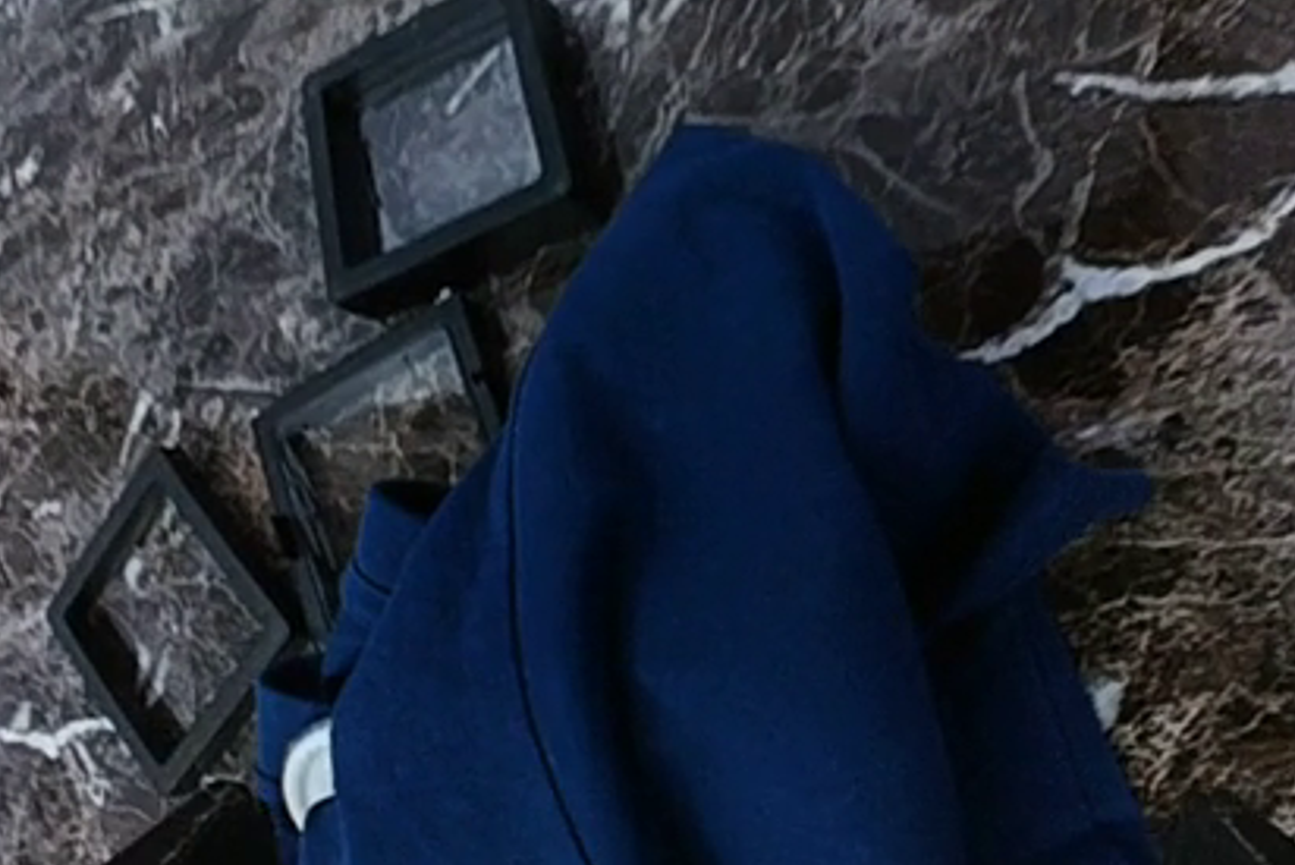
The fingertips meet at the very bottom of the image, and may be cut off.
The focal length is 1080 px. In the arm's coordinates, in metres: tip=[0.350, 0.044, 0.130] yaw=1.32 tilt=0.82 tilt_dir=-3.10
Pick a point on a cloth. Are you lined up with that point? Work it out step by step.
Cloth: at (749, 718)
Where the gripper would land, going straight down: (856, 784)
Error right in the image ~ -0.017 m
Error up in the image ~ 0.011 m
Image right, in the arm's axes = (cos(yaw), sin(yaw)) = (cos(1.32), sin(1.32)) = (0.248, 0.969)
Image up, in the arm's axes = (-sin(yaw), cos(yaw)) = (-0.969, 0.248)
Move = error right * image right + error up * image up = -0.017 * (0.248, 0.969) + 0.011 * (-0.969, 0.248) = (-0.015, -0.014) m
Target = tip + move = (0.350, 0.044) + (-0.015, -0.014) = (0.335, 0.030) m
Length of the move = sqrt((-0.015)**2 + (-0.014)**2) = 0.021 m
Lined up (within 0.02 m)? 0.021 >= 0.02, so no
